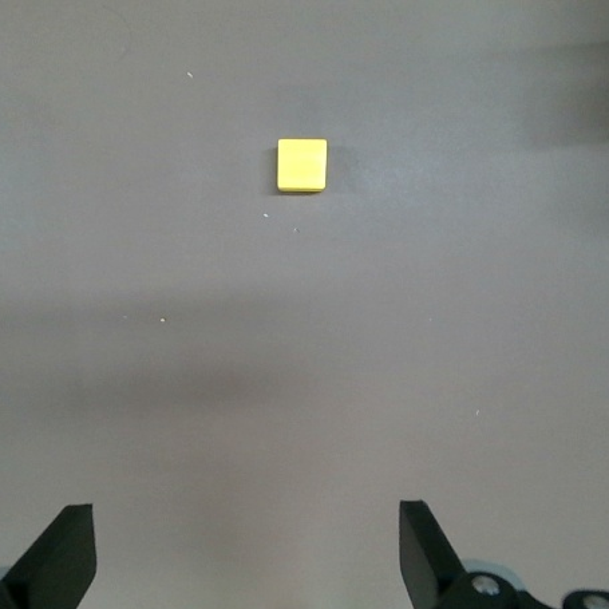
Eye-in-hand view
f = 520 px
The distance from the camera to the yellow block at (300,154) is 53 centimeters.
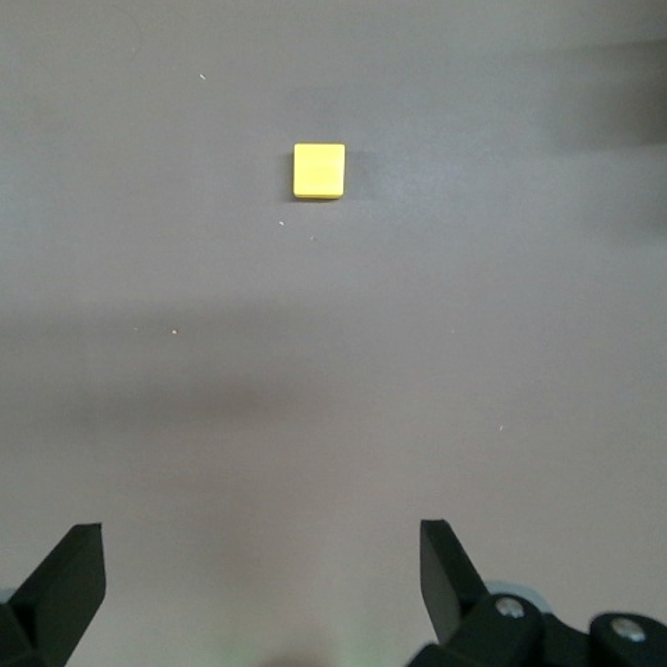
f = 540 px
The distance from the camera to the yellow block at (317,160) is 53 centimeters.
